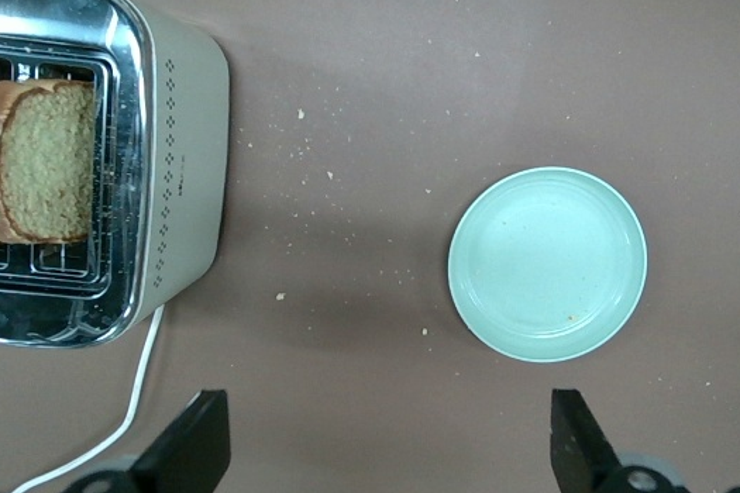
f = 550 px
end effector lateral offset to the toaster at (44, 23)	left: 9.1 inches
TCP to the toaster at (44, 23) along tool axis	7.5 inches
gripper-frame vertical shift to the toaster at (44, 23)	up: 6.1 inches
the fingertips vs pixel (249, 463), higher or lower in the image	higher
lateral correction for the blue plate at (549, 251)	right
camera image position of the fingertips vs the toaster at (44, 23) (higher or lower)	lower
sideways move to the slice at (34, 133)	left: 8.9 inches
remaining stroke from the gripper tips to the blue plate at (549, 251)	15.3 inches
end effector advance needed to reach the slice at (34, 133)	6.7 inches
